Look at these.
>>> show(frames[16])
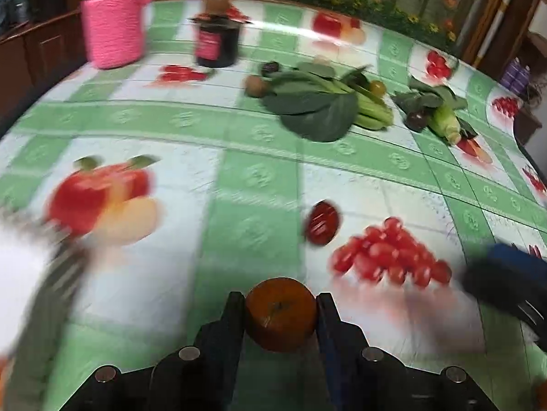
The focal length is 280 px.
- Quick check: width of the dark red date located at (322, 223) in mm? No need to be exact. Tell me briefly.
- It measures about 20mm.
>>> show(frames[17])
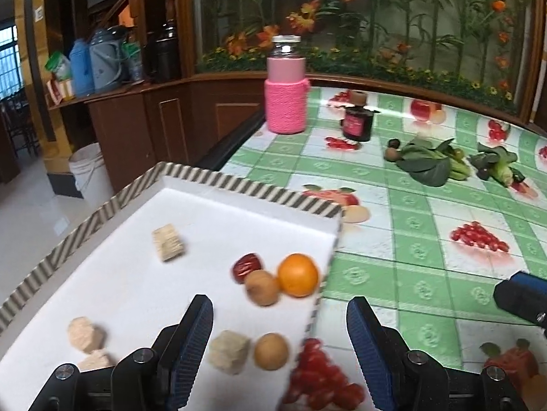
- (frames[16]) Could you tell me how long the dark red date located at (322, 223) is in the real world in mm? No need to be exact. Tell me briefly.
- It measures roughly 29mm.
